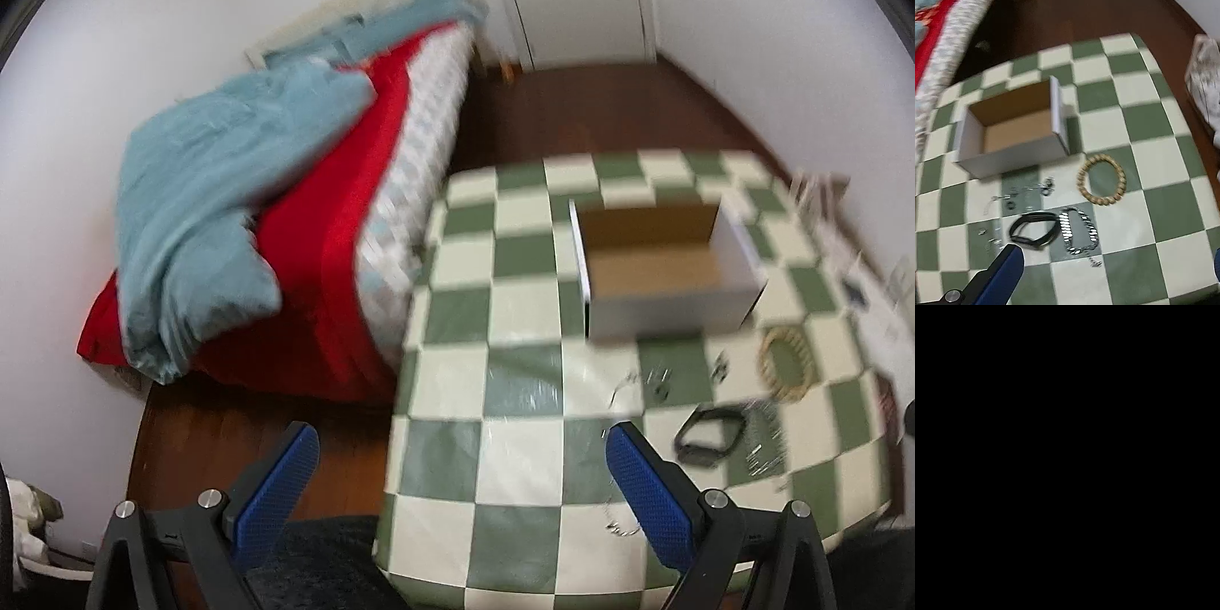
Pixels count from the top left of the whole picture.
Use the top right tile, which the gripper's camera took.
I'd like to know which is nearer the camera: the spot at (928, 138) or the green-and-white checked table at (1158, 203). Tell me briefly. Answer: Pretty sure it's the green-and-white checked table at (1158, 203).
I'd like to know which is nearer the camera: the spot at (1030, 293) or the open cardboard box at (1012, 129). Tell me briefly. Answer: Pretty sure it's the spot at (1030, 293).
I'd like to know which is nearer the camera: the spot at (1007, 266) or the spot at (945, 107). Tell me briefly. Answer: Pretty sure it's the spot at (1007, 266).
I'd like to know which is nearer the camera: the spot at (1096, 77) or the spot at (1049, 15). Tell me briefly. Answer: Pretty sure it's the spot at (1096, 77).
